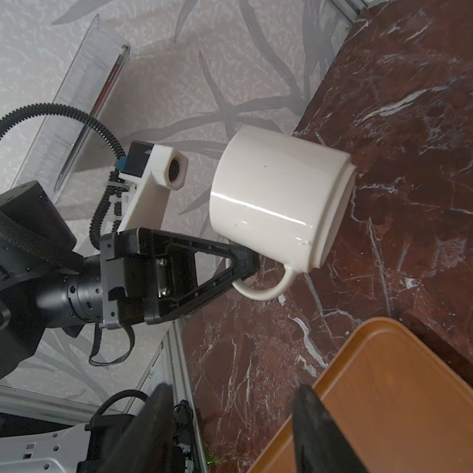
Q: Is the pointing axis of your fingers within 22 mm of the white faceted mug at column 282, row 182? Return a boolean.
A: false
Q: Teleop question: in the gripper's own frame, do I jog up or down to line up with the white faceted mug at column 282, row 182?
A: up
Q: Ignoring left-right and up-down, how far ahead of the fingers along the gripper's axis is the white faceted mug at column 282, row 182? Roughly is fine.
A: 115 mm
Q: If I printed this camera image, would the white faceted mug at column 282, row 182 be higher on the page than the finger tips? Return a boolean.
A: true
